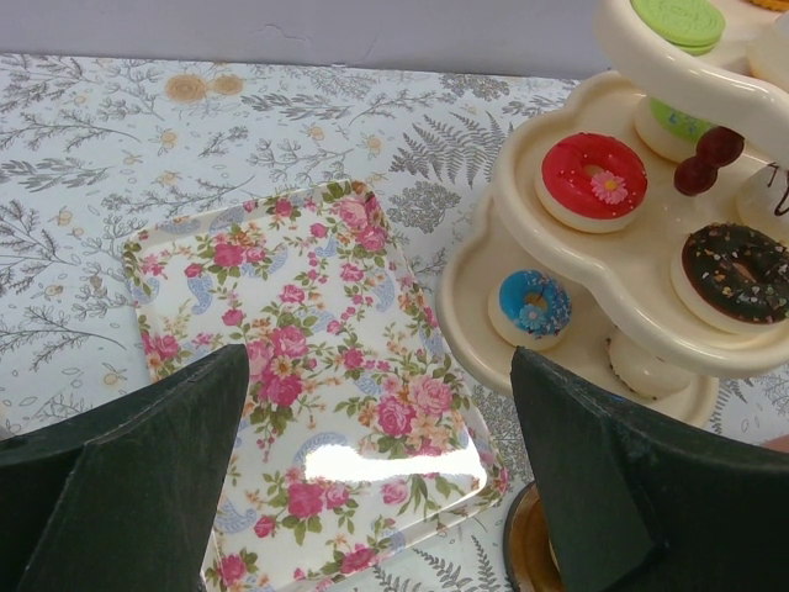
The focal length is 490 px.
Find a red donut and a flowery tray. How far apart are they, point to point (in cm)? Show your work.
Red donut: pixel (604, 194), depth ≈ 27.9 cm
Flowery tray: pixel (363, 455), depth ≈ 34.9 cm
Difference in the image plane ≈ 22.5 cm
Depth difference = 34.9 - 27.9 = 7.0 cm
Total distance = √(difference in the image plane² + depth difference²) = √(22.5² + 7.0²) = 23.6 cm
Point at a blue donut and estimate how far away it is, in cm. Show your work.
Pixel: (540, 323)
Opposite edges: (509, 276), (563, 330)
Size in the image = √((563 - 509)² + (330 - 276)²) = 76 px
True size ≈ 6.1 cm
Distance from the camera = focal length · true size / size in the image = 490 · 6.1 / 76 = 39.3 cm
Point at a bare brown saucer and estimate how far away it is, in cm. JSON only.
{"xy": [533, 572], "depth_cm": 32.4}
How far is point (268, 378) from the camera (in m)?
0.363
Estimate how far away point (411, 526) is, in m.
0.334
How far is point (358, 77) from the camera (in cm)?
52.1
